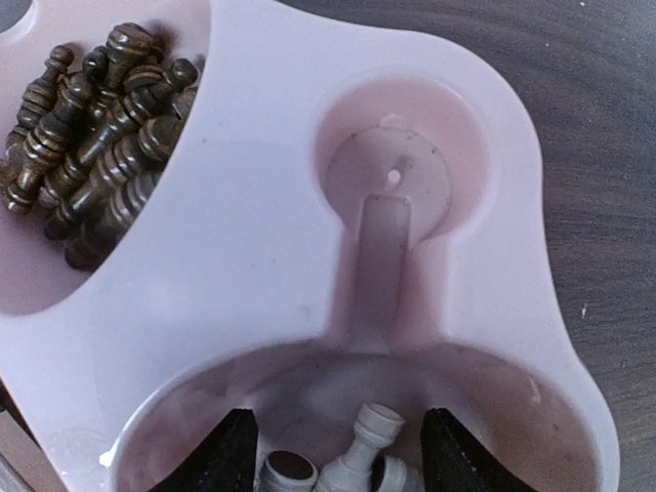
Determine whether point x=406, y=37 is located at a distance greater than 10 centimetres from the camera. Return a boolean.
False
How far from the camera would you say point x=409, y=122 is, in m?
0.075 metres
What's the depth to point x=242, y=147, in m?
0.062 metres
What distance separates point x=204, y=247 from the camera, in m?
0.061 metres
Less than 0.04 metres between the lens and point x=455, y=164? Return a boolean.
False
